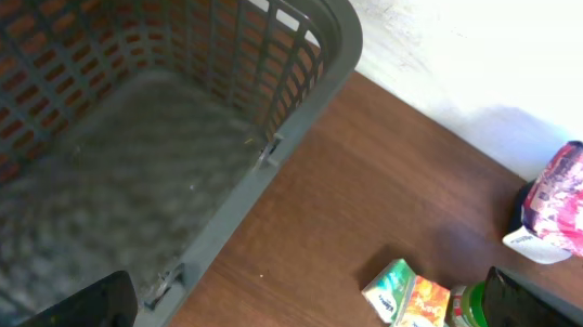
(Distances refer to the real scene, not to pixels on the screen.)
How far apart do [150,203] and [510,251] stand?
21.98 inches

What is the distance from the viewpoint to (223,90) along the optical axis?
1.624ft

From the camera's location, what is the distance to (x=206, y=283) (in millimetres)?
460

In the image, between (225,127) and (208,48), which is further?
(225,127)

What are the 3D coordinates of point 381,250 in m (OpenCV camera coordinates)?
(0.136, 0.130, 0.519)

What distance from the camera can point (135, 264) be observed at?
42.7 cm

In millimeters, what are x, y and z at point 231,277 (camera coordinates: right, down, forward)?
(-78, 150, 468)

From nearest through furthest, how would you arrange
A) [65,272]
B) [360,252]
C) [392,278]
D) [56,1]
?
[56,1]
[65,272]
[392,278]
[360,252]

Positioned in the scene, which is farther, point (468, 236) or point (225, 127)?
point (468, 236)

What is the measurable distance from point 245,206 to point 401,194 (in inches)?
15.51

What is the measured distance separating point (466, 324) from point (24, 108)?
591mm

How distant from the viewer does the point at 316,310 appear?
470 mm

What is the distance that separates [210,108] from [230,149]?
0.229 ft

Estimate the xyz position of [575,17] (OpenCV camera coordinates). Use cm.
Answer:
(32.8, -16.8, 38.3)

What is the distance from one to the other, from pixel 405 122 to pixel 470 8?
0.220m

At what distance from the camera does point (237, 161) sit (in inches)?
19.56

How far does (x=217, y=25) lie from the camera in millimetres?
401

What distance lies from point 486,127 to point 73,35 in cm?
60.0

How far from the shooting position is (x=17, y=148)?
16.19 inches

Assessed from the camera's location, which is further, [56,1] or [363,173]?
[363,173]

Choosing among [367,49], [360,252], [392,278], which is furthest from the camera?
[367,49]

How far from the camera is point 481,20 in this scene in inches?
17.56

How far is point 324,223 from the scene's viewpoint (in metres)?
0.518
